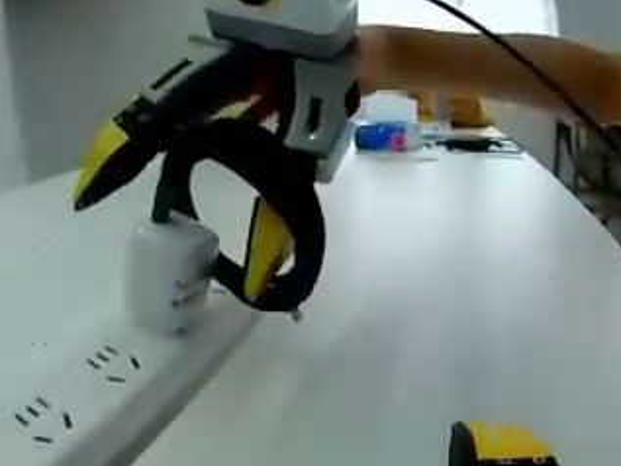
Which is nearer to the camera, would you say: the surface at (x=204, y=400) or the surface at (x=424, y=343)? the surface at (x=204, y=400)
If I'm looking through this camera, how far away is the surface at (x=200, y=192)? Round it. 60 cm
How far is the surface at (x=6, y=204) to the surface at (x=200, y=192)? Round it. 45 cm
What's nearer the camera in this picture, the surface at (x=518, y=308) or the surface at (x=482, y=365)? the surface at (x=482, y=365)
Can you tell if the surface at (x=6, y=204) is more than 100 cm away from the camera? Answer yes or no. no
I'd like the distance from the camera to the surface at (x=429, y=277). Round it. 30 cm
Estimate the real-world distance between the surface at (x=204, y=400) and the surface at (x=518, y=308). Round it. 20 cm
